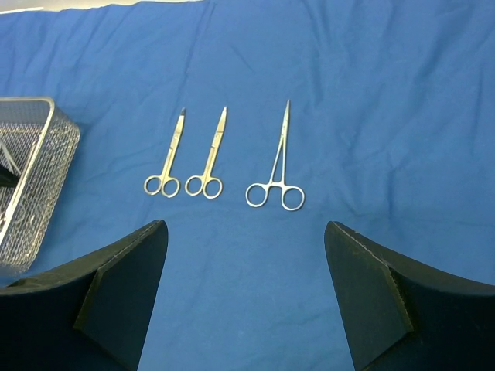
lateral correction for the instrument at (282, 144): right
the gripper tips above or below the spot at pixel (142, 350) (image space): above
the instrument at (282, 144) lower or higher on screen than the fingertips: higher
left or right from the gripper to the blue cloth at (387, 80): right
